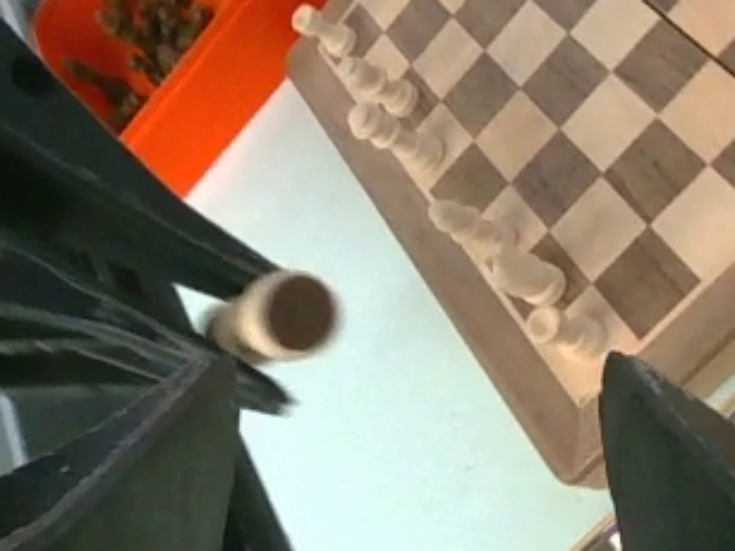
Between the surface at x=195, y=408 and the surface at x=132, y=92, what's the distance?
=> 53.9 centimeters
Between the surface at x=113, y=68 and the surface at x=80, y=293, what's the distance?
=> 50.7 centimeters
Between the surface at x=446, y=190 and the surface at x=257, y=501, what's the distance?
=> 19.0 centimeters
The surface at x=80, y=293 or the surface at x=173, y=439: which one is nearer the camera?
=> The surface at x=173, y=439
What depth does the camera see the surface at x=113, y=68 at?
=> 65.5 centimeters
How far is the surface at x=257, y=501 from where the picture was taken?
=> 47.7 centimeters
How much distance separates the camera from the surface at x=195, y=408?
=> 12.7 centimeters
